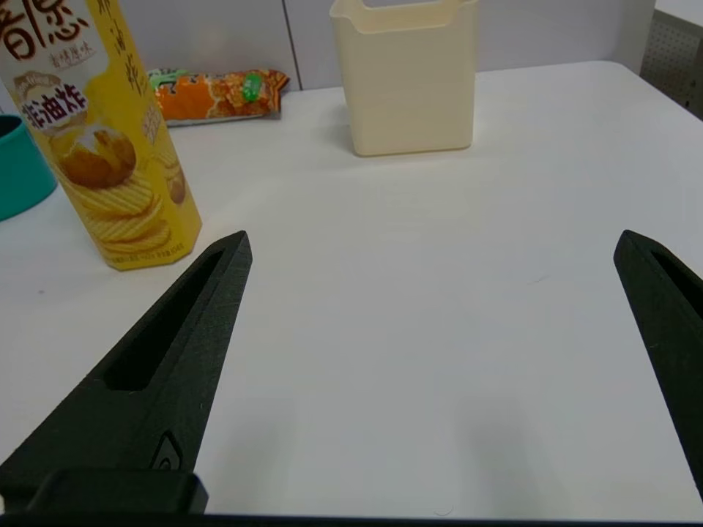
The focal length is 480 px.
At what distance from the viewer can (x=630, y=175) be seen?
0.359 m

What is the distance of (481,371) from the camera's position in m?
0.237

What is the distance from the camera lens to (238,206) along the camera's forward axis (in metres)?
0.406

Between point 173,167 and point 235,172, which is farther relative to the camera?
point 235,172

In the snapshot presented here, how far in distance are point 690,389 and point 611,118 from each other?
1.453ft

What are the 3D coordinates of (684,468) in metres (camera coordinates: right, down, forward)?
(0.136, 0.084, 0.181)

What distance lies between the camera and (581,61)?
58.3cm

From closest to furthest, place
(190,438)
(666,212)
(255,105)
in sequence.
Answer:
(190,438)
(666,212)
(255,105)

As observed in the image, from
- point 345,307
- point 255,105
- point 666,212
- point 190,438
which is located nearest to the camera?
point 190,438

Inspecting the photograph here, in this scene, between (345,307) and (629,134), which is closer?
(345,307)

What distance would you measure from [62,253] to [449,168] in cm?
31.7

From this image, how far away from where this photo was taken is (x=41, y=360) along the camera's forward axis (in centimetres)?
29.6

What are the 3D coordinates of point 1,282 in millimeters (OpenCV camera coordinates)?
(-257, 14, 369)

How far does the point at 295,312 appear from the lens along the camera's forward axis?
293 mm

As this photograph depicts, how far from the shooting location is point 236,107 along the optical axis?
1.811ft

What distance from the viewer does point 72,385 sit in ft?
0.906

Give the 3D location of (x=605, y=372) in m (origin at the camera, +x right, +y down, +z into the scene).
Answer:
(0.125, 0.054, 0.223)

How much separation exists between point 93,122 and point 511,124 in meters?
0.358

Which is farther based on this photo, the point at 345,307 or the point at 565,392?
the point at 345,307

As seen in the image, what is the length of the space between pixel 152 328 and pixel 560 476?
0.573ft

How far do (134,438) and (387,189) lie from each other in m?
0.341

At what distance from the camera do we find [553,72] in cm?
56.0

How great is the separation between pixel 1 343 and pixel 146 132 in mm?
161
